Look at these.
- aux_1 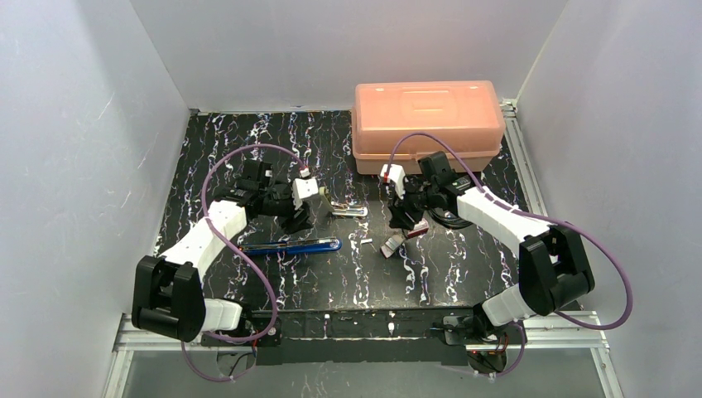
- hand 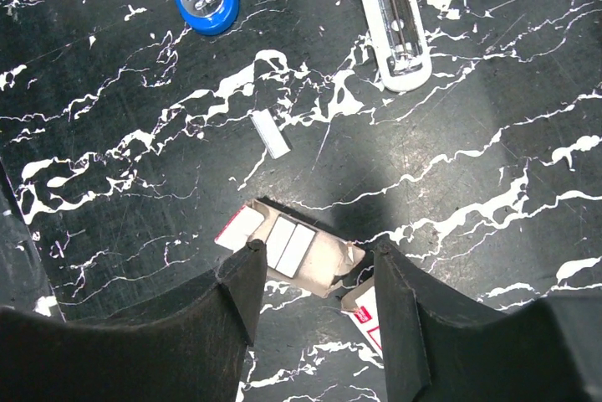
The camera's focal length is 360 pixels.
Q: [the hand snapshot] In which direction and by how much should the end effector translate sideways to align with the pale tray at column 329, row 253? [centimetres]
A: 0.3 right
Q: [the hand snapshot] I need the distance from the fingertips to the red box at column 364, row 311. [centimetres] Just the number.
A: 7.9
